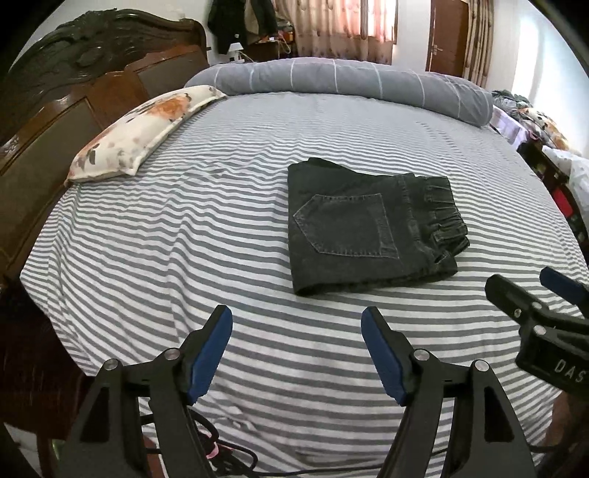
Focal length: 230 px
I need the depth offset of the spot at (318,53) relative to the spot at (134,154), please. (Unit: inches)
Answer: The spot at (318,53) is farther by 67.0 in.
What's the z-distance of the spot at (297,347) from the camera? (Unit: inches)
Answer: It's roughly 9.0 in from the lens.
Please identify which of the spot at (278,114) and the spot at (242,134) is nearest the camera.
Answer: I'd say the spot at (242,134).
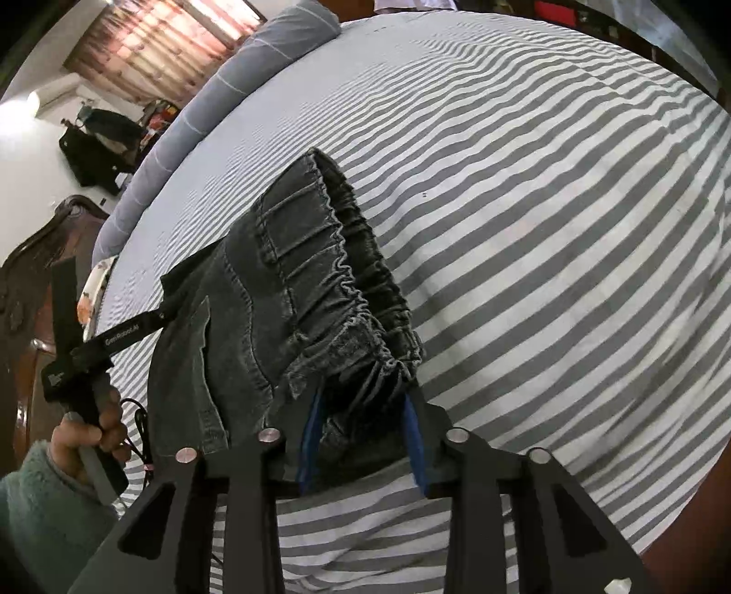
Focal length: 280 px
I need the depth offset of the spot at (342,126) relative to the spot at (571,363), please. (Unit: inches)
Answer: The spot at (342,126) is farther by 5.7 in.
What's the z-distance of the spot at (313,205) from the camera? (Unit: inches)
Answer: It's roughly 5.0 in from the lens.
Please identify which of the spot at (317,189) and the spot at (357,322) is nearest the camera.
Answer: I'd say the spot at (357,322).
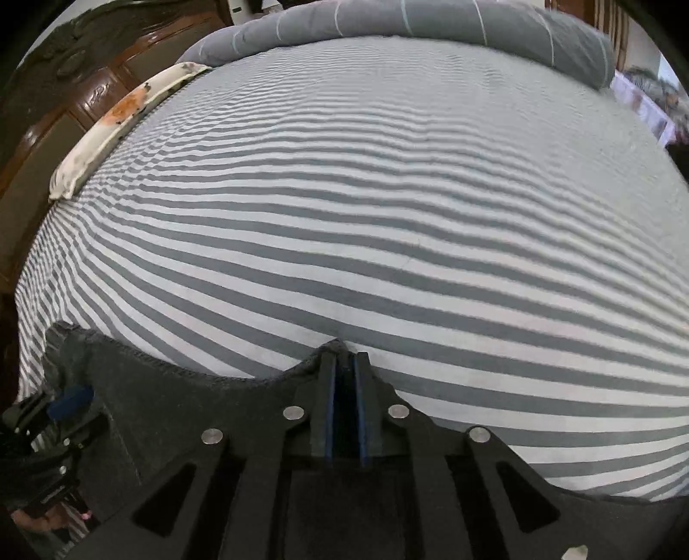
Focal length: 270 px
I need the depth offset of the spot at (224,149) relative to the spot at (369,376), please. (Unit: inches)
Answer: The spot at (224,149) is farther by 5.7 in.
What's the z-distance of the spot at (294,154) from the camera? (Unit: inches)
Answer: It's roughly 8.3 in from the lens.
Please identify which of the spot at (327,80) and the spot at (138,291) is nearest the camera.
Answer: I'd say the spot at (138,291).
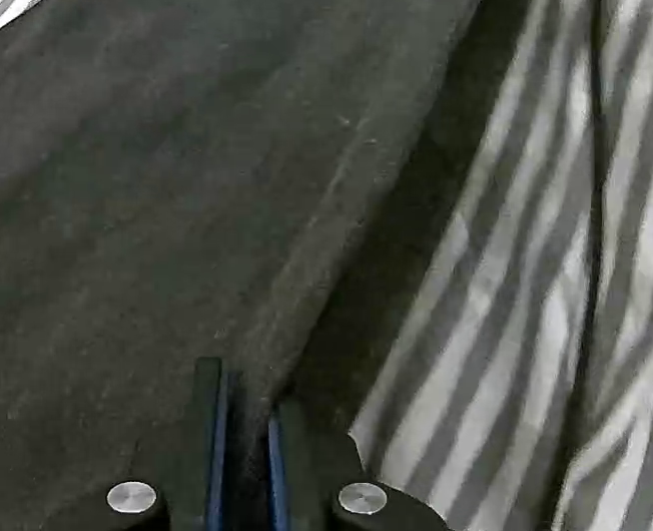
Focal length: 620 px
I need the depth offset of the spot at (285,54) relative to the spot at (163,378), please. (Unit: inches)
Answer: The spot at (285,54) is farther by 2.0 in.
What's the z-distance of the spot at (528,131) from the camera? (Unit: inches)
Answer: It's roughly 7.1 in from the lens.
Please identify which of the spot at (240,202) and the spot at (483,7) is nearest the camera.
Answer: I'd say the spot at (240,202).
